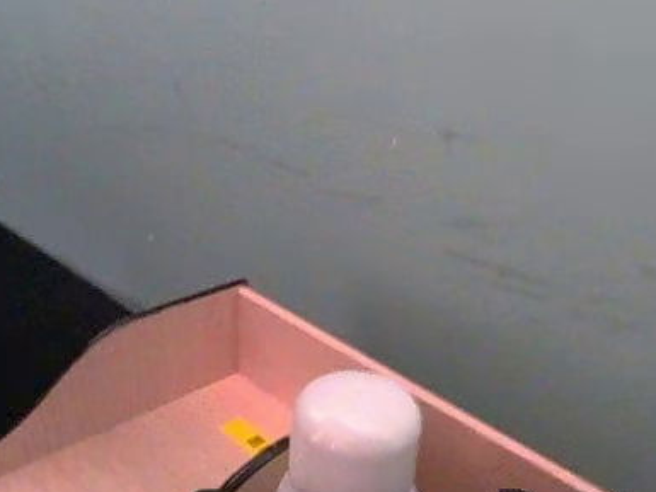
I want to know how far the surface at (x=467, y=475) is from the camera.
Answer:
10.4 in
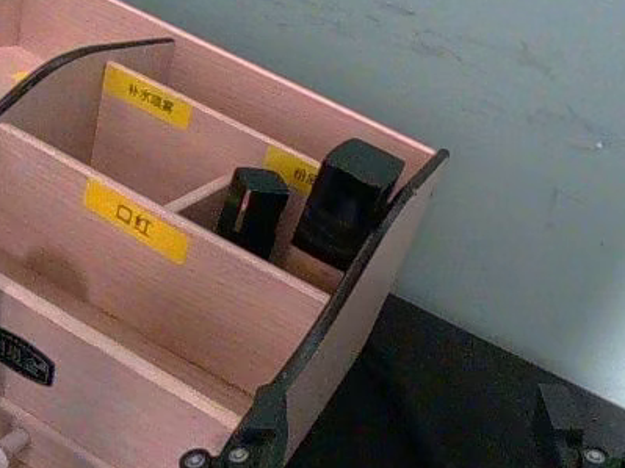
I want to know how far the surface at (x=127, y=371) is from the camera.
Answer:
7.9 in
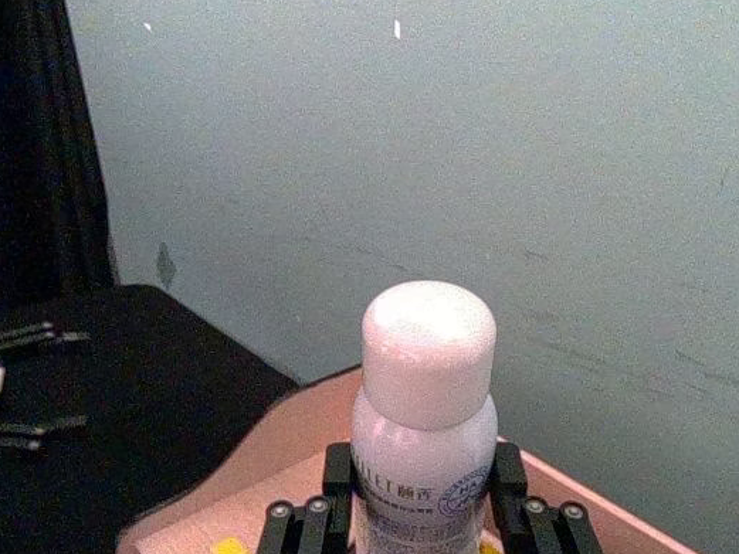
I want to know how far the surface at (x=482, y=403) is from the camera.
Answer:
5.4 in
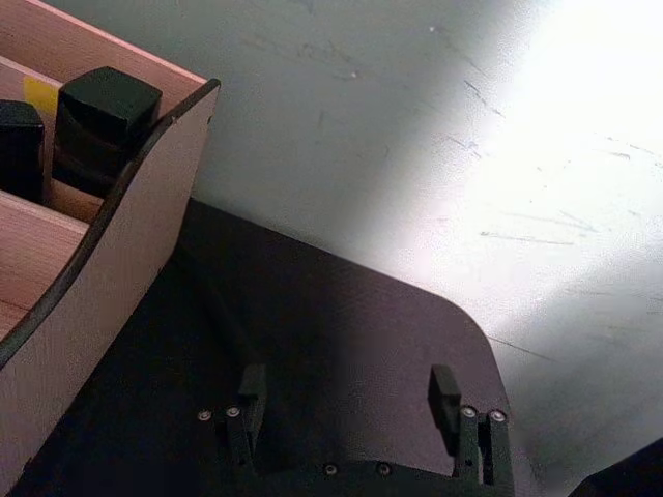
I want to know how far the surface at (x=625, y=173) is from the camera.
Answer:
13.7 in
